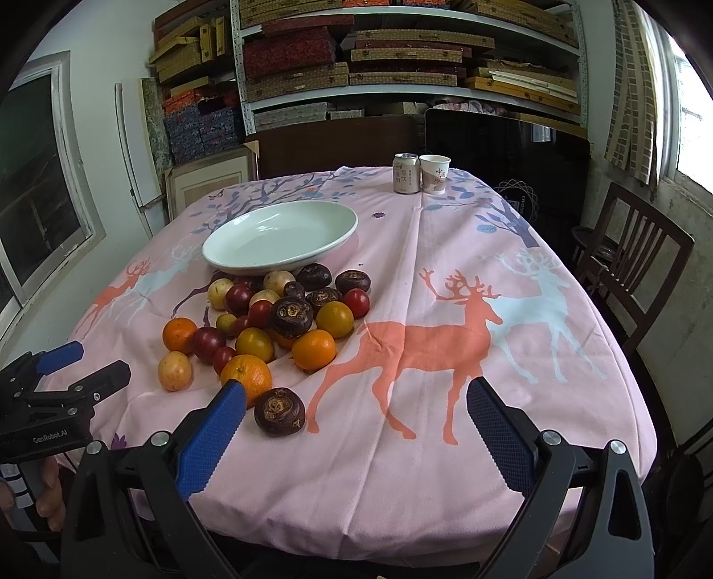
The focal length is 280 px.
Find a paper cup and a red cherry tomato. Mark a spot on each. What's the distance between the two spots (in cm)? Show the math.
Paper cup: at (434, 165), depth ≈ 53.4 cm
Red cherry tomato: at (355, 298), depth ≈ 29.2 cm
Difference in the image plane ≈ 34.3 cm
Depth difference = 53.4 − 29.2 = 24.2 cm
Straight-line distance = √(difference in the image plane² + depth difference²) = √(34.3² + 24.2²) = 42.0 cm
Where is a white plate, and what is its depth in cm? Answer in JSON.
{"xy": [283, 236], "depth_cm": 45.5}
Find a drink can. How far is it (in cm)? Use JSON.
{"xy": [407, 167], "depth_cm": 55.3}
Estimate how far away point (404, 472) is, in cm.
16.4
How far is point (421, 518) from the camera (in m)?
0.136
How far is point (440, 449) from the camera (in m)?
0.176
